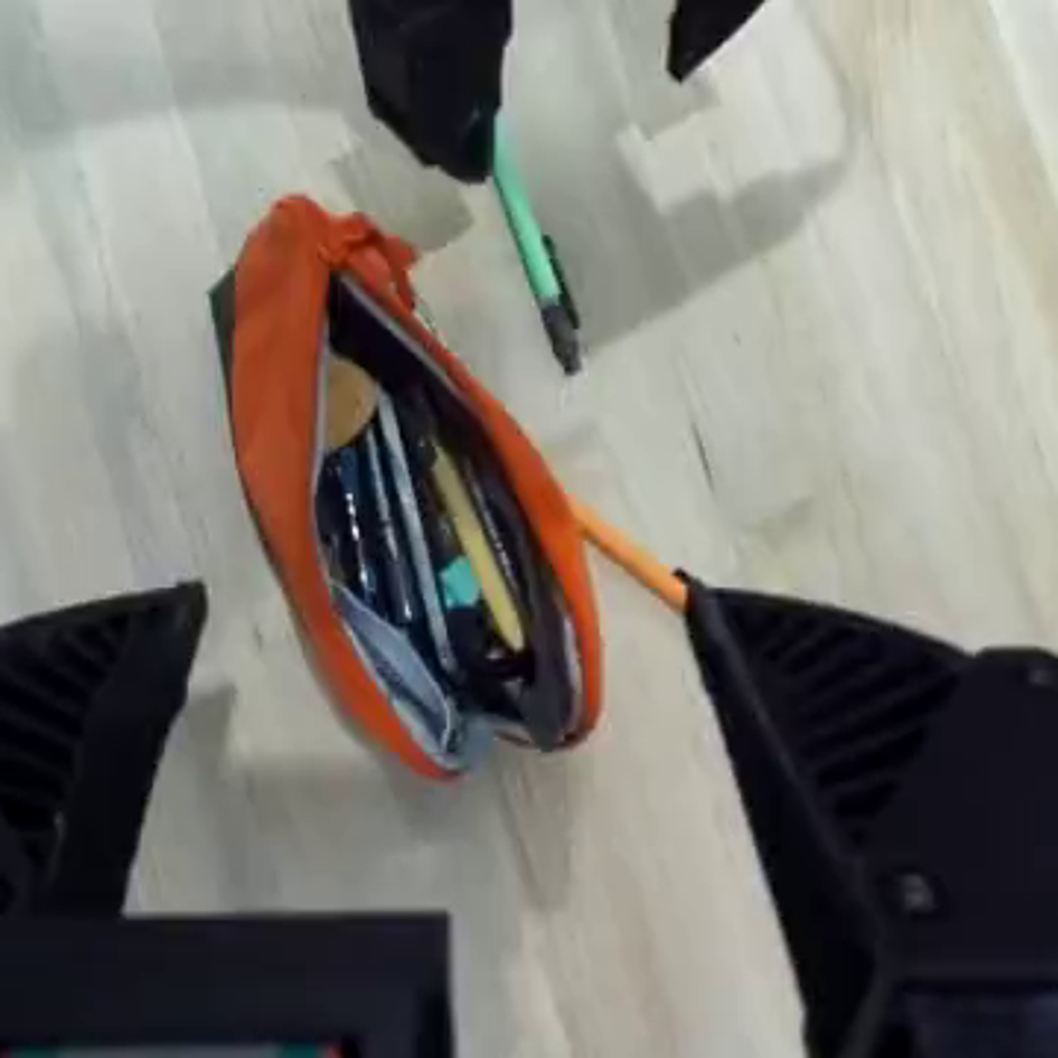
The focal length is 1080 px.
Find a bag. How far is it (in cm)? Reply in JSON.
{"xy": [427, 512], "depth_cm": 42.0}
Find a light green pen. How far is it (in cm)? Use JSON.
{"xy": [530, 245], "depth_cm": 47.1}
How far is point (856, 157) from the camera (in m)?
0.519
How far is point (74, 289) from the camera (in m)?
0.436
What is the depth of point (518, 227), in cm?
47.3
